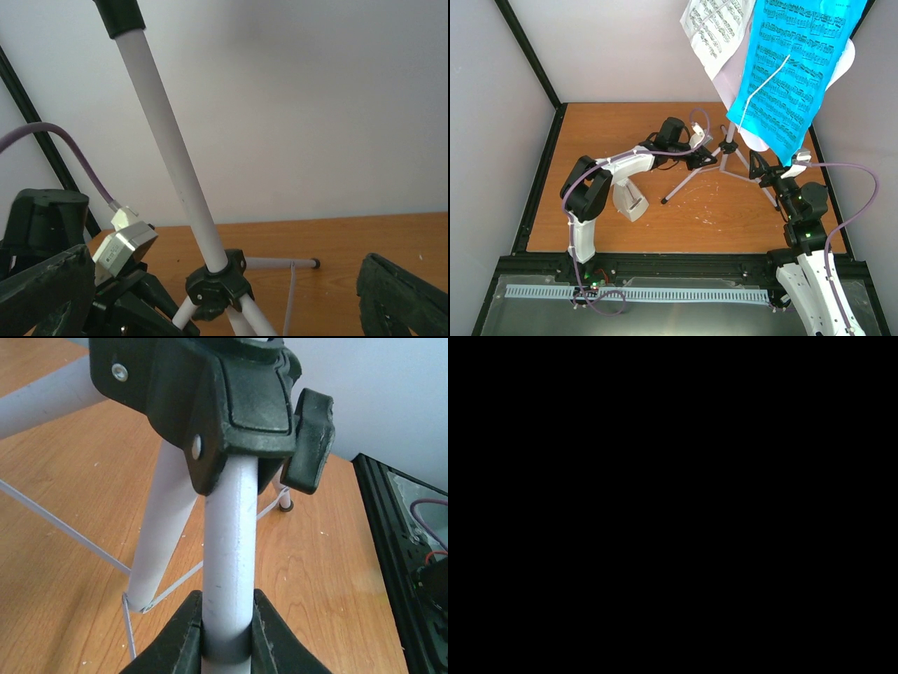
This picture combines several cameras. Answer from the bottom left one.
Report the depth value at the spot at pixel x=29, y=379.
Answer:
37.7 centimeters
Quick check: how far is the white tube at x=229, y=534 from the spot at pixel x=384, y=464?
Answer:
65.2 centimeters
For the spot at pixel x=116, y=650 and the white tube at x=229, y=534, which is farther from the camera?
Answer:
The spot at pixel x=116, y=650
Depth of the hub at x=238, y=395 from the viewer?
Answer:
5.6 centimeters
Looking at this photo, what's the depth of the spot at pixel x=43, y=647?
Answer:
20.0 centimeters
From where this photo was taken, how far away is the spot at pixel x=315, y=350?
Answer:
47.1 centimeters
